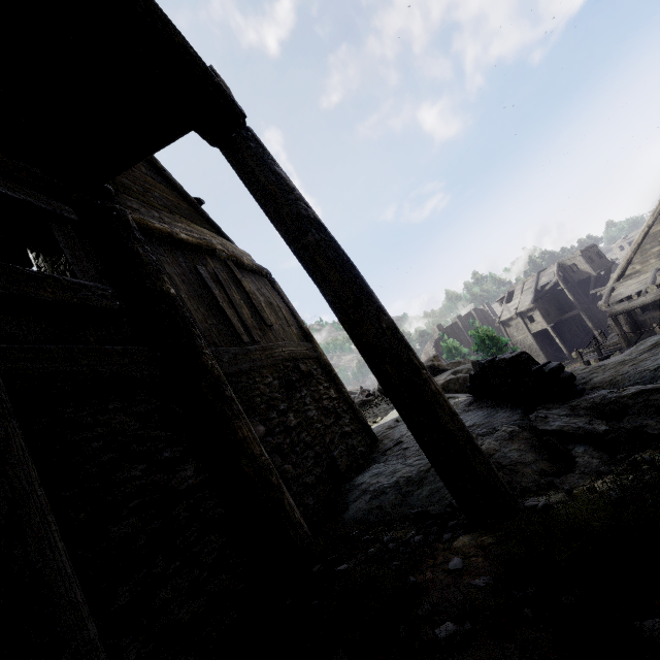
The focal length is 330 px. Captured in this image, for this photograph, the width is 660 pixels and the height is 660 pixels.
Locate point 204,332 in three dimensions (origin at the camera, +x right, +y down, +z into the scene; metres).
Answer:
(-1.77, 0.04, 4.66)

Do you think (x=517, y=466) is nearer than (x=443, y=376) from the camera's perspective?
Yes

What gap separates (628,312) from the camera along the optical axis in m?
19.3

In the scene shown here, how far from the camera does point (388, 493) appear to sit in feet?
13.6

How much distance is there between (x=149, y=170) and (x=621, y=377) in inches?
325

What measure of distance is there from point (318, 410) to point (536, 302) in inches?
1563

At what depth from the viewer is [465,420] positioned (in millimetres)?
5922

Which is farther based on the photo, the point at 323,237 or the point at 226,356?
the point at 226,356

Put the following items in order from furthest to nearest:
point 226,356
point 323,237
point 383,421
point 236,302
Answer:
point 383,421, point 236,302, point 226,356, point 323,237

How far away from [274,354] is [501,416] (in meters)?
3.95

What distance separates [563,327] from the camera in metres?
40.3

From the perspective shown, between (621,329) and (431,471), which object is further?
(621,329)

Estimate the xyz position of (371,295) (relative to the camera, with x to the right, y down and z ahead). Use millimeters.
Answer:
(384, -317, 3031)

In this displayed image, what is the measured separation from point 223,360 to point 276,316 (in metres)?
2.98

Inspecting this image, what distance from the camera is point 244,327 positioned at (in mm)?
5805

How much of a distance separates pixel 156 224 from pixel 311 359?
4306mm

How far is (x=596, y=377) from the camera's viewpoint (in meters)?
4.71

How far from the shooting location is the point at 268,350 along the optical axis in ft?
19.7

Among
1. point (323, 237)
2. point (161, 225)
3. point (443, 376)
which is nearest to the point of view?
point (323, 237)

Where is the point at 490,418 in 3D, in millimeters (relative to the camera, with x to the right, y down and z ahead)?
(2585, 1422, 5320)

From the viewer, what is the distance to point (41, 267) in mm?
3363

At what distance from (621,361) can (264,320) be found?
5777 mm

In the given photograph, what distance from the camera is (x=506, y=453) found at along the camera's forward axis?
12.5 feet
